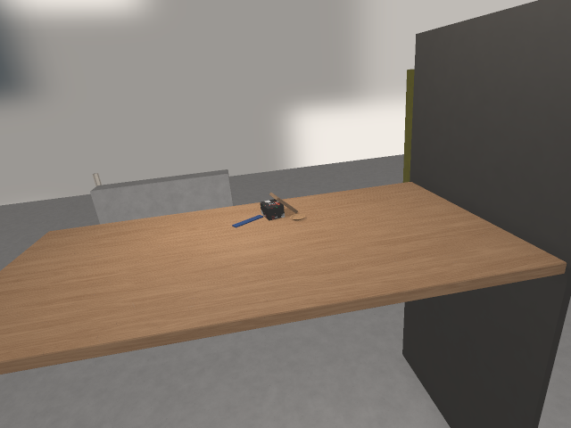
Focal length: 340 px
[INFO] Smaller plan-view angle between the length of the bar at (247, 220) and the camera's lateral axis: 41°
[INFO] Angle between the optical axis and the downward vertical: 69°
